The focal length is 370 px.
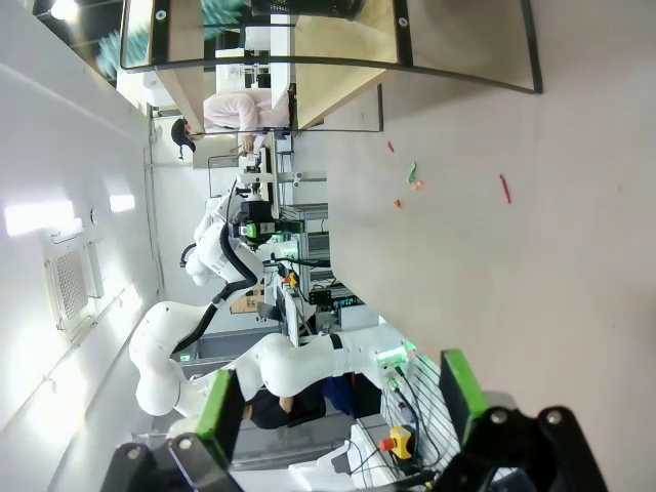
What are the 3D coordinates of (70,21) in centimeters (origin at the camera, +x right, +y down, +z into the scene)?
(-337.7, -303.8, 327.3)

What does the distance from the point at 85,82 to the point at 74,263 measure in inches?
71.08

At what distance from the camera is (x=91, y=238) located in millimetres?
3084

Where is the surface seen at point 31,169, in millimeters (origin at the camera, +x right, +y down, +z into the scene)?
(-2115, -595, 1979)

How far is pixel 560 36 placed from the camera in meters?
0.253

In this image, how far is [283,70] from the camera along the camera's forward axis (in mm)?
1690

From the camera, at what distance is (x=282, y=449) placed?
3.848 m

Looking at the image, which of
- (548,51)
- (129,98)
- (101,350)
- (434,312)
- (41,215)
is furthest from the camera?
(129,98)

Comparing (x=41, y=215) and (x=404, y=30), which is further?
(x=41, y=215)

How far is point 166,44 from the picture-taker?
0.677ft

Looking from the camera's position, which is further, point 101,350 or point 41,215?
point 101,350

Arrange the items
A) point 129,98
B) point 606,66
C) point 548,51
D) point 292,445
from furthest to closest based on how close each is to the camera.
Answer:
point 129,98
point 292,445
point 548,51
point 606,66

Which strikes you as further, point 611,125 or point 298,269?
point 298,269

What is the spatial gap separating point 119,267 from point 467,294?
4.229 metres

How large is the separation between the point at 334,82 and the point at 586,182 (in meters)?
0.298

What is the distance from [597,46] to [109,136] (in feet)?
14.797

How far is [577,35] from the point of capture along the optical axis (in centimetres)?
23.3

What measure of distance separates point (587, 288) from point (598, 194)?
0.085 meters

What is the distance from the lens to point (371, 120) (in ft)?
2.367

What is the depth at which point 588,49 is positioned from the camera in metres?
0.227

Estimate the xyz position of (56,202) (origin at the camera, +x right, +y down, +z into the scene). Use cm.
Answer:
(-217.4, -40.7, 238.4)

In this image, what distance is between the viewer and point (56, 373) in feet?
6.738

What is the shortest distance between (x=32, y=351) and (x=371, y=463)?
7.314 feet
